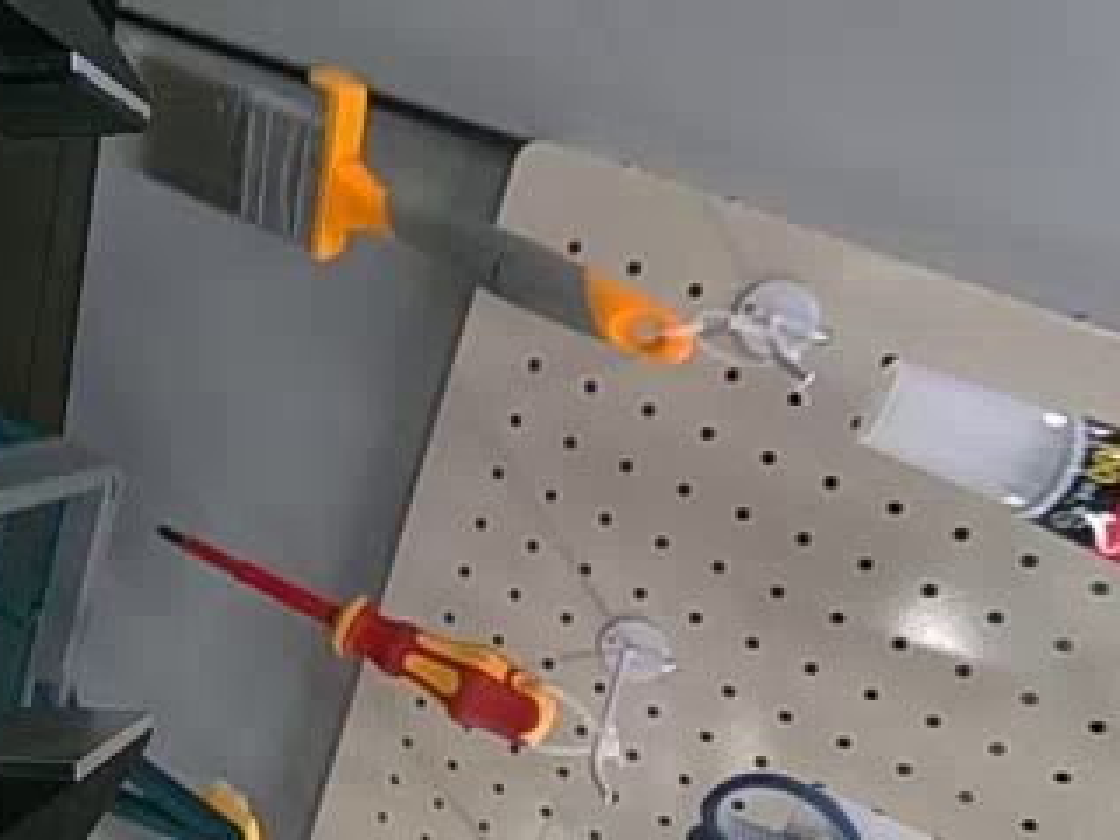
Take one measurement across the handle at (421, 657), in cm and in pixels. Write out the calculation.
Actual size ≈ 10.0 cm
Edges: (339, 617), (552, 723)
Size in pixels = √((552 - 339)² + (723 - 617)²) = 238 px
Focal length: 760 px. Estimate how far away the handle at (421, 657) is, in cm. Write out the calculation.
Distance = focal length × actual size / size in pixels = 760 × 10.0 / 238 = 31.9 cm
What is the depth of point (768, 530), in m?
0.348
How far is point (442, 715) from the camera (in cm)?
42.2
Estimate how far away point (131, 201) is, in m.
0.444
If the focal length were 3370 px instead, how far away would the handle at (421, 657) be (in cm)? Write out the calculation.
Distance = focal length × actual size / size in pixels = 3370 × 10.0 / 238 = 141.6 cm
